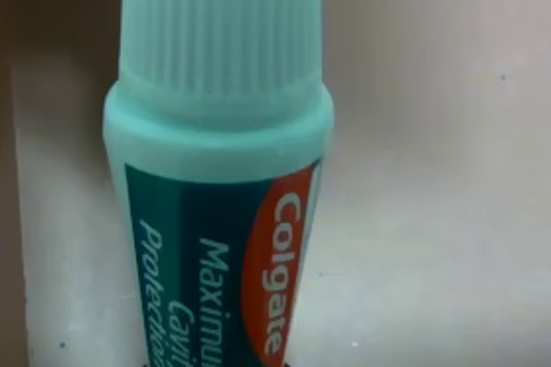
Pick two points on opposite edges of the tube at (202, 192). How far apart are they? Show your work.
Physical span: about 1.9 cm
Endpoints: (117, 192), (316, 192)
Apparent span = 316 - 117 = 199 px
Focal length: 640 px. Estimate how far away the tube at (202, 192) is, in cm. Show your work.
Distance = focal length * physical span / apparent span = 640 * 1.9 / 199 = 6.1 cm
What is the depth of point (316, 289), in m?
0.176
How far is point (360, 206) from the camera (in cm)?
17.5
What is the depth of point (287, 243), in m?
0.062
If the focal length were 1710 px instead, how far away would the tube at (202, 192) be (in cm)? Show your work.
Distance = focal length * physical span / apparent span = 1710 * 1.9 / 199 = 16.3 cm
